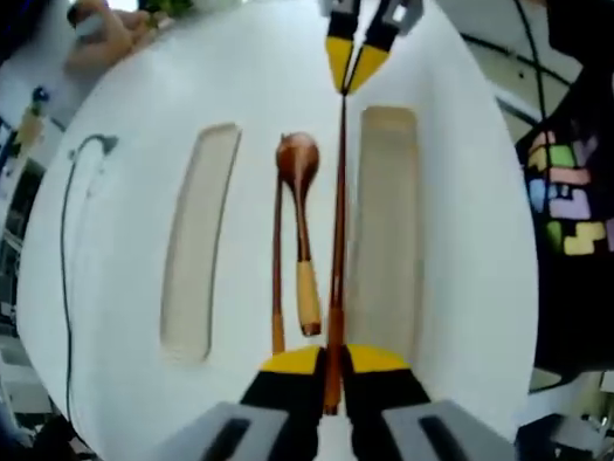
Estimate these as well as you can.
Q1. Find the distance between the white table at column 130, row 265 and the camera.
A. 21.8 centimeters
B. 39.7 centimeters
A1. A. 21.8 centimeters

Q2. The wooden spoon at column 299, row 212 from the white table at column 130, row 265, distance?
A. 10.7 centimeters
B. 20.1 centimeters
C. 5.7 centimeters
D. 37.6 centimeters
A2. B. 20.1 centimeters

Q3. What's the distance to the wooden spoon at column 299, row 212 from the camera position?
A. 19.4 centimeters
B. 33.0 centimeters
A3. A. 19.4 centimeters

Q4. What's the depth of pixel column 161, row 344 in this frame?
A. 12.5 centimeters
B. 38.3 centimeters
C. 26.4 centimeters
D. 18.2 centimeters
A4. D. 18.2 centimeters

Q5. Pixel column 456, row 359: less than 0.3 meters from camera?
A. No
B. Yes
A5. B. Yes

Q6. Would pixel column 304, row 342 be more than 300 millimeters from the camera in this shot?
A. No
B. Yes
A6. A. No

